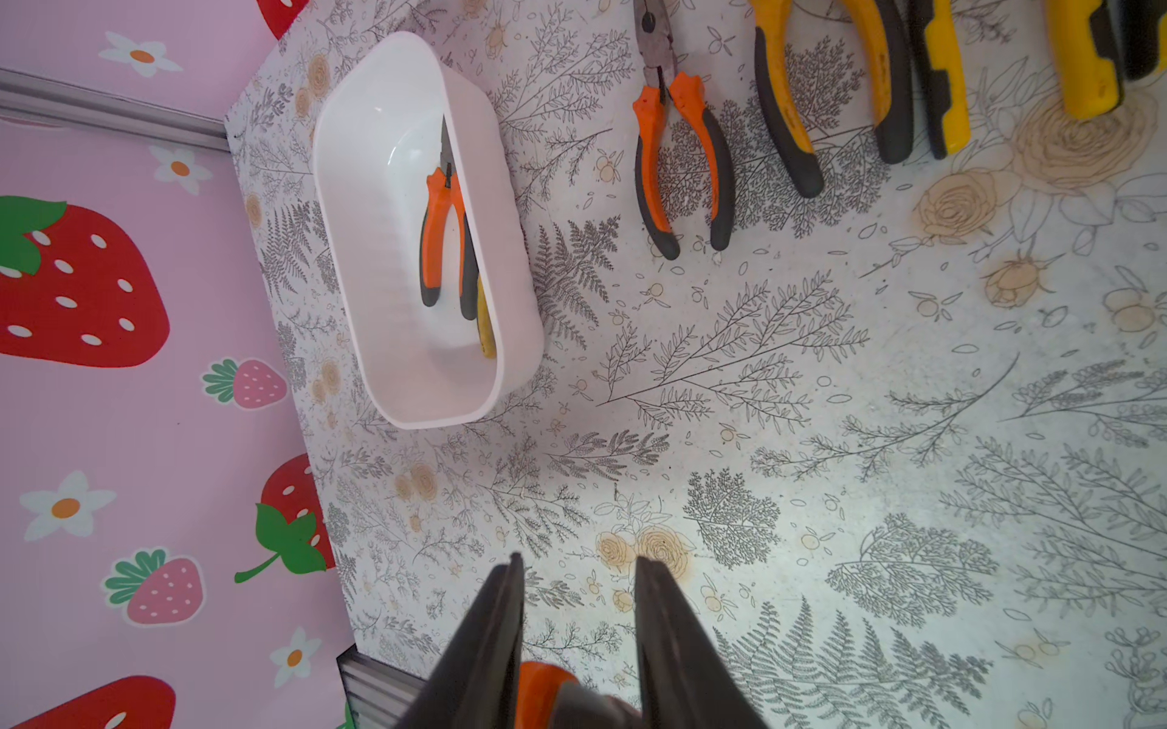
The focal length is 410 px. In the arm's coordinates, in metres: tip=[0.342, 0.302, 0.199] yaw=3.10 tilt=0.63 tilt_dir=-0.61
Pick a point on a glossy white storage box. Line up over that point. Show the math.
Glossy white storage box: pixel (431, 381)
Where the gripper would land: (736, 407)
Error right in the image ~ -0.255 m
Error up in the image ~ -0.009 m (measured in the arm's xy plane; from this camera angle, the point appears above the landing spot)
Image right, in the arm's axes = (cos(yaw), sin(yaw)) = (cos(3.10), sin(3.10)) = (-0.999, 0.042)
Image up, in the arm's axes = (-sin(yaw), cos(yaw)) = (-0.042, -0.999)
Move = error right * image right + error up * image up = -0.255 * (-0.999, 0.042) + (-0.009) * (-0.042, -0.999) = (0.255, -0.002) m
Target = tip + move = (0.342, 0.302) + (0.255, -0.002) = (0.597, 0.300) m
Distance to move = sqrt(0.255**2 + (-0.002)**2) = 0.255 m
Lined up before the move (within 0.02 m)? 0.255 >= 0.02, so no
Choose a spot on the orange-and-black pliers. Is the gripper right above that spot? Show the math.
Orange-and-black pliers: pixel (666, 84)
Where the gripper would land: (736, 407)
Error right in the image ~ -0.043 m
Error up in the image ~ 0.175 m
Image right, in the arm's axes = (cos(yaw), sin(yaw)) = (cos(3.10), sin(3.10)) = (-0.999, 0.042)
Image up, in the arm's axes = (-sin(yaw), cos(yaw)) = (-0.042, -0.999)
Move = error right * image right + error up * image up = -0.043 * (-0.999, 0.042) + 0.175 * (-0.042, -0.999) = (0.036, -0.177) m
Target = tip + move = (0.342, 0.302) + (0.036, -0.177) = (0.378, 0.125) m
Distance to move = sqrt(0.036**2 + (-0.177)**2) = 0.181 m
Lined up (within 0.02 m)? 0.181 >= 0.02, so no
